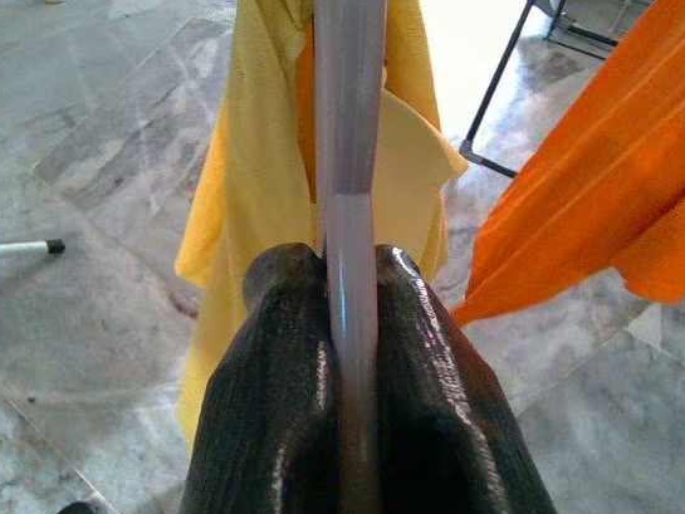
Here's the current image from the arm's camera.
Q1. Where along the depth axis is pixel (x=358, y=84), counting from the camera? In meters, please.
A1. Approx. 0.072 m

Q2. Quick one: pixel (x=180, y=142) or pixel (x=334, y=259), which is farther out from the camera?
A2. Pixel (x=180, y=142)

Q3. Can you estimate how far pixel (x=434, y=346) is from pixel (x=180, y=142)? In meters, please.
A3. Approx. 1.167 m

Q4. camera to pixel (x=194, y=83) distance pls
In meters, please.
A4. Approx. 1.265 m

